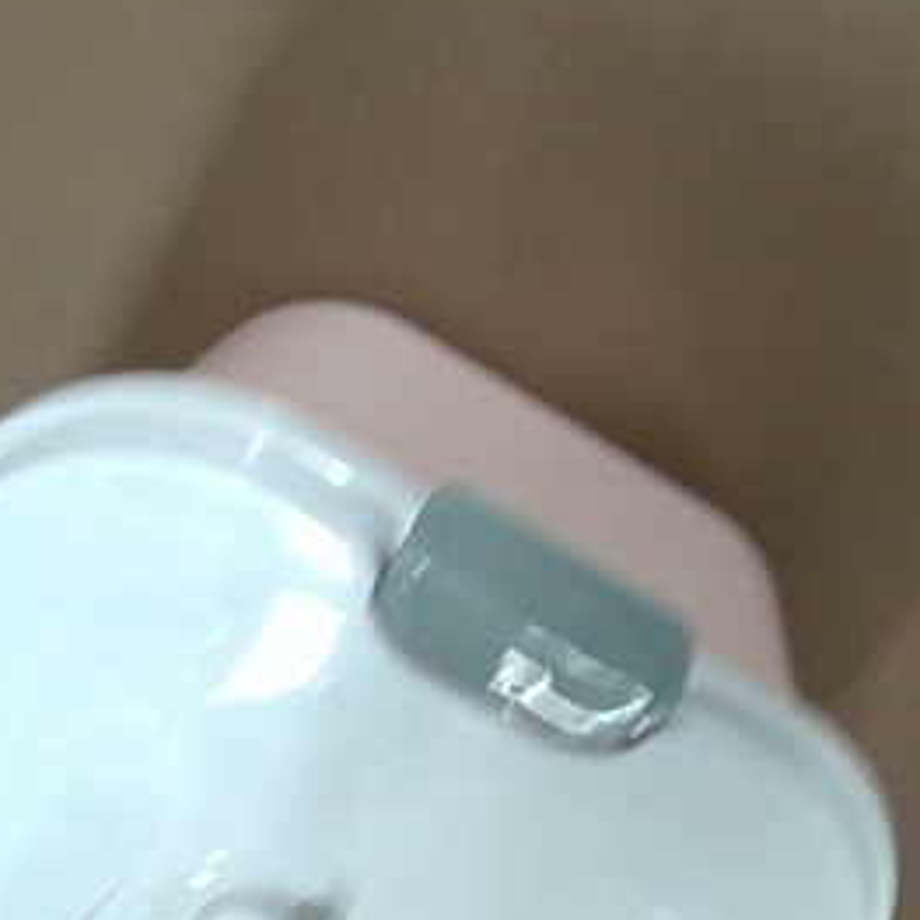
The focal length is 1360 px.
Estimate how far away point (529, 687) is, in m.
0.27
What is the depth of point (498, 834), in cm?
30.1
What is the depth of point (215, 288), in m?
0.41
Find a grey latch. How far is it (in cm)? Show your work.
Location: (508, 613)
Opposite edges: (399, 550), (669, 712)
Size in the image = √((669 − 399)² + (712 − 550)²) = 315 px
Actual size ≈ 6.3 cm
Depth = focal length × actual size / size in the image = 1360 × 6.3 / 315 = 27.2 cm
